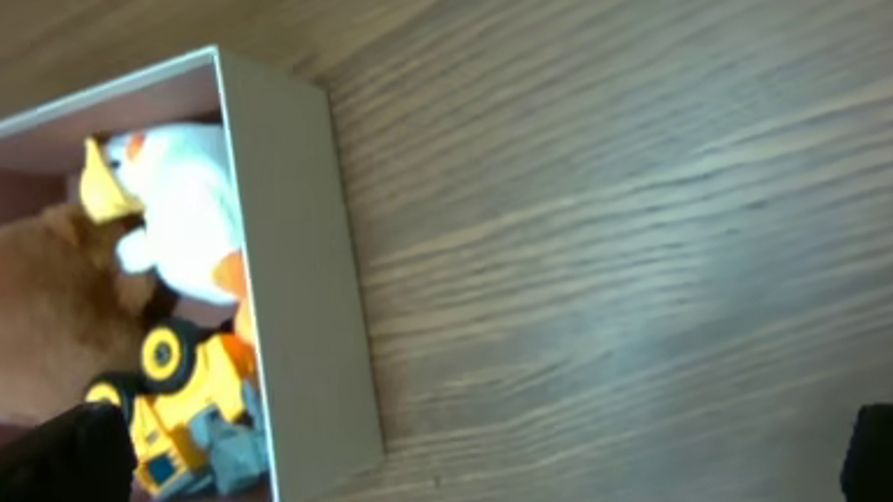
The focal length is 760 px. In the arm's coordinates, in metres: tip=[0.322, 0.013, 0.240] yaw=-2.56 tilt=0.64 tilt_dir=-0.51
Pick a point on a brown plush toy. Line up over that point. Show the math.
Brown plush toy: pixel (52, 305)
Spot straight below the gripper: (664, 322)
Error right in the picture ≈ -0.280 m
Error up in the picture ≈ 0.003 m
Picture right, in the arm's axes = (cos(yaw), sin(yaw)) = (cos(-2.56), sin(-2.56)) = (-0.836, -0.549)
Picture up, in the arm's axes = (-sin(yaw), cos(yaw)) = (0.549, -0.836)
Move = error right × picture right + error up × picture up = -0.280 × (-0.836, -0.549) + 0.003 × (0.549, -0.836) = (0.236, 0.151) m
Target = tip + move = (0.322, 0.013) + (0.236, 0.151) = (0.558, 0.164) m
Distance to move = √(0.236² + 0.151²) = 0.280 m
Lined up to begin with (within 0.02 m)? 0.280 ≥ 0.02, so no
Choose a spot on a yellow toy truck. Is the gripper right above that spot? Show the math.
Yellow toy truck: pixel (182, 398)
Spot straight below the gripper: (664, 322)
Error right in the picture ≈ -0.210 m
Error up in the picture ≈ -0.037 m
Picture right, in the arm's axes = (cos(yaw), sin(yaw)) = (cos(-2.56), sin(-2.56)) = (-0.836, -0.549)
Picture up, in the arm's axes = (-sin(yaw), cos(yaw)) = (0.549, -0.836)
Move = error right × picture right + error up × picture up = -0.210 × (-0.836, -0.549) + (-0.037) × (0.549, -0.836) = (0.155, 0.146) m
Target = tip + move = (0.322, 0.013) + (0.155, 0.146) = (0.477, 0.159) m
Distance to move = √(0.155² + 0.146²) = 0.213 m
Lined up (within 0.02 m)? 0.213 ≥ 0.02, so no
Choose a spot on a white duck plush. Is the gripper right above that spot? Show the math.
White duck plush: pixel (154, 173)
Spot straight below the gripper: (664, 322)
Error right in the picture ≈ -0.235 m
Error up in the picture ≈ 0.068 m
Picture right, in the arm's axes = (cos(yaw), sin(yaw)) = (cos(-2.56), sin(-2.56)) = (-0.836, -0.549)
Picture up, in the arm's axes = (-sin(yaw), cos(yaw)) = (0.549, -0.836)
Move = error right × picture right + error up × picture up = -0.235 × (-0.836, -0.549) + 0.068 × (0.549, -0.836) = (0.234, 0.072) m
Target = tip + move = (0.322, 0.013) + (0.234, 0.072) = (0.556, 0.085) m
Distance to move = √(0.234² + 0.072²) = 0.245 m
Lined up (within 0.02 m)? 0.245 ≥ 0.02, so no
